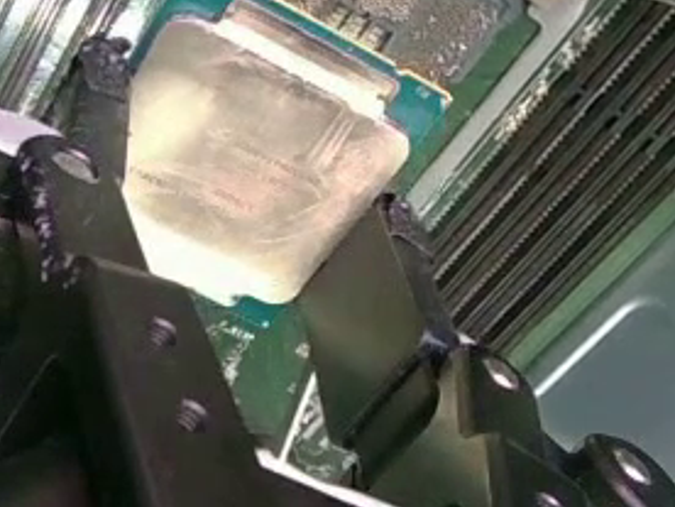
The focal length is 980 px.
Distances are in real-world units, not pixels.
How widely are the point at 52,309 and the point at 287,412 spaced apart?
180 millimetres

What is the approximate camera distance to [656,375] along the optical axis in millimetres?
227

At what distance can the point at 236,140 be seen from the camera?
0.473 feet

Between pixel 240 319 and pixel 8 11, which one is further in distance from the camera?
pixel 240 319

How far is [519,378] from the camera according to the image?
5.06 inches

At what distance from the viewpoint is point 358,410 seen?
135 millimetres

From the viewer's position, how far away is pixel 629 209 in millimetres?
234

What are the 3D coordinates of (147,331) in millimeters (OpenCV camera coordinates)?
(-17, 7, 84)

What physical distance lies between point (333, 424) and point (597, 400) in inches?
4.66

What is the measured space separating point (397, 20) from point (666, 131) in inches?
2.53

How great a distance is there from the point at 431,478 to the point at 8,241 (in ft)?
0.174

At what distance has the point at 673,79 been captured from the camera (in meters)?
0.218

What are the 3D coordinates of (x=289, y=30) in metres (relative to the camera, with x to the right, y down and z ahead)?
(-0.007, -0.032, 0.141)

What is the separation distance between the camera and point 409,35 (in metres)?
0.204

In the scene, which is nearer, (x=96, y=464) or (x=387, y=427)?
(x=96, y=464)

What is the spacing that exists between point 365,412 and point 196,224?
4.1cm

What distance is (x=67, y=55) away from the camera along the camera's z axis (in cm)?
20.0

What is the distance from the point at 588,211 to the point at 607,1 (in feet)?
0.160

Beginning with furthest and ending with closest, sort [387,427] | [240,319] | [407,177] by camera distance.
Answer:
[240,319], [407,177], [387,427]

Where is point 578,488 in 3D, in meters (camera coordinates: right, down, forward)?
(0.024, 0.024, 0.106)

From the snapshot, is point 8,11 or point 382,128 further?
point 8,11

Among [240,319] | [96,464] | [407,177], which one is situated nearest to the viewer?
[96,464]

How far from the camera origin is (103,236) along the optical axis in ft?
0.325
